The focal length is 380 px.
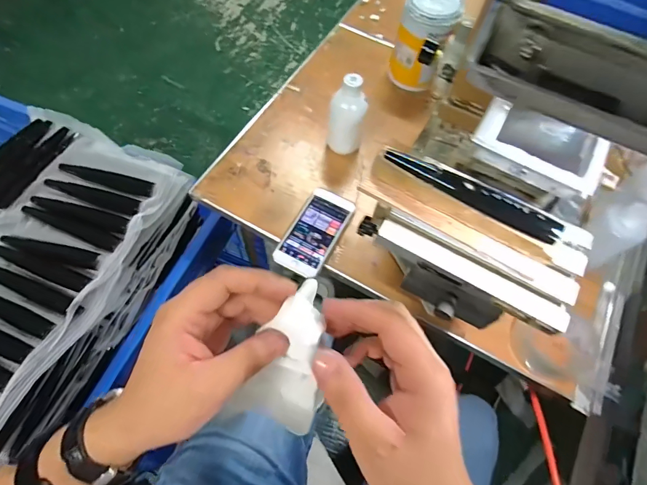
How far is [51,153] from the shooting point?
645 millimetres

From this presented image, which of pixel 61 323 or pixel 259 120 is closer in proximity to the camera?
pixel 61 323

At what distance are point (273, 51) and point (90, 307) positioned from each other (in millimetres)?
1673

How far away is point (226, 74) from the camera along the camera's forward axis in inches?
70.73

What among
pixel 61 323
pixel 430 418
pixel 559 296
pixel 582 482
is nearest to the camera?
pixel 430 418

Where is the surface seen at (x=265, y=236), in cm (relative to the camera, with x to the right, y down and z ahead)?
(-9.5, -1.0, 62.0)

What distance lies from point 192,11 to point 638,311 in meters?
2.151

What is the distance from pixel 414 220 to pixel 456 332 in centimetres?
26.4

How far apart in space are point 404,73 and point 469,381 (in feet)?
3.076

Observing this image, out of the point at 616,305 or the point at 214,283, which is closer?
the point at 214,283

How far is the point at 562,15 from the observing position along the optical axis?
0.498 ft

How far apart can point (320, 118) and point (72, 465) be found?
661 mm

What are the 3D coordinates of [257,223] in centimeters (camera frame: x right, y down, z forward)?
(-10.9, -3.1, 62.0)

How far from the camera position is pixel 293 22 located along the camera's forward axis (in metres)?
1.946

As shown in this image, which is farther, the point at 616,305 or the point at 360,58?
the point at 360,58

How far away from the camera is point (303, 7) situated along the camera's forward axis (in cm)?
200.7

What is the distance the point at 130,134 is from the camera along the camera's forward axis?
5.446 feet

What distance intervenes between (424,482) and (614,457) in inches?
15.31

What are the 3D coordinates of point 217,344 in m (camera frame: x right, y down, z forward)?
(-0.083, 0.080, 0.294)

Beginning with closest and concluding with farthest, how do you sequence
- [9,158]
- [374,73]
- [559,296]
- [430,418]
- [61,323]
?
[430,418]
[559,296]
[61,323]
[9,158]
[374,73]

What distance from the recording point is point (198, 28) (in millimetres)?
1892

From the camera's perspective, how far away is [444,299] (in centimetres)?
42.3

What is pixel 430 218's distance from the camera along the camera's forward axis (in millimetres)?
397
